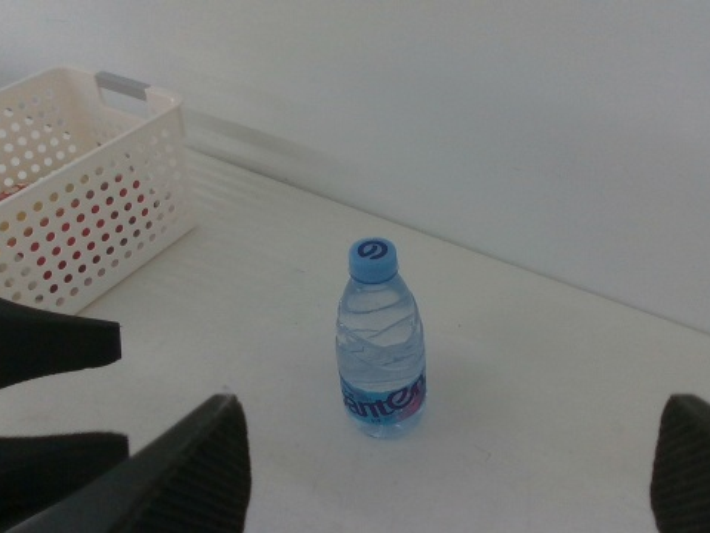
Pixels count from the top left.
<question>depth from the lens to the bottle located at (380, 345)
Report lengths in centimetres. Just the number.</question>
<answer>44.5</answer>
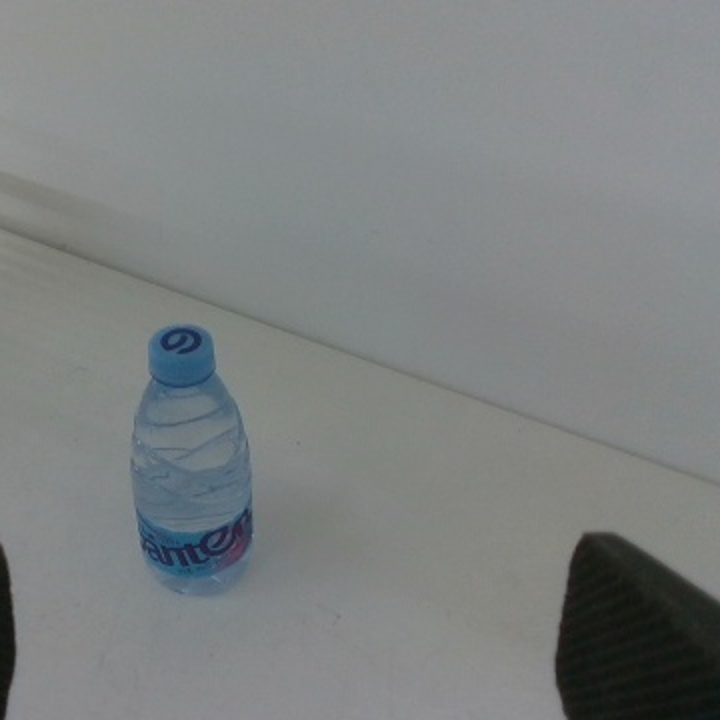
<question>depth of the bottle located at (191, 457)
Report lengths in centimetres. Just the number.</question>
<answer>44.2</answer>
